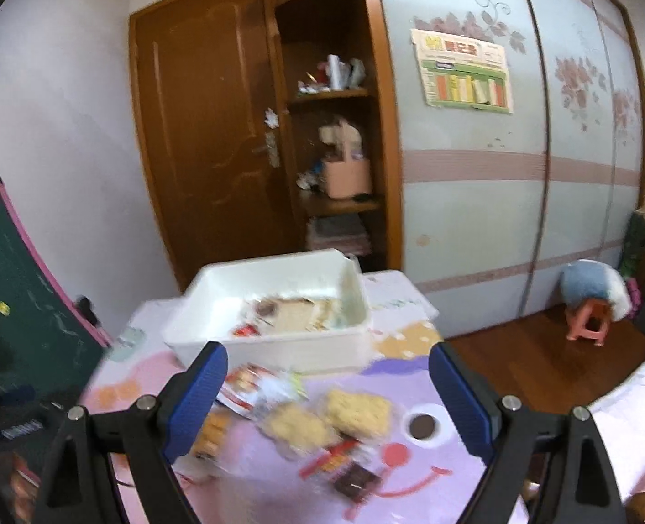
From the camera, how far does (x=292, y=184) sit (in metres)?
1.500

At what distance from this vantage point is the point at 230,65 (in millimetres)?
1189

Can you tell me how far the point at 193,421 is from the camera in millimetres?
75

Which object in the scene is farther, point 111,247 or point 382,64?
point 111,247

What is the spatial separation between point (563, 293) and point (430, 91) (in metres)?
1.220

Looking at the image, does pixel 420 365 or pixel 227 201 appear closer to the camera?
pixel 420 365

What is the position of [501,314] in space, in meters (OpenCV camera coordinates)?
(0.950, 0.274, 1.247)

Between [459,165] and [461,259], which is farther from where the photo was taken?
[461,259]

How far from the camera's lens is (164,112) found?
125.6 cm

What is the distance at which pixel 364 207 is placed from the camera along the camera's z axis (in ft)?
3.321

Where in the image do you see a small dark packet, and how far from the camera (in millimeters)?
[357, 482], 219 millimeters

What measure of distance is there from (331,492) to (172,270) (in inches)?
69.84

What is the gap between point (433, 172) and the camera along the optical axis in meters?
0.906

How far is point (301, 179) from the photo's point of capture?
1379mm

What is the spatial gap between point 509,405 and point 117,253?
1513 millimetres

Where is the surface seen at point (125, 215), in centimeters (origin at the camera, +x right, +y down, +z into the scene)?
(-104.4, -25.0, 119.7)

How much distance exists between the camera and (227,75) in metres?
1.216

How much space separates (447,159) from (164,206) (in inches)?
61.23
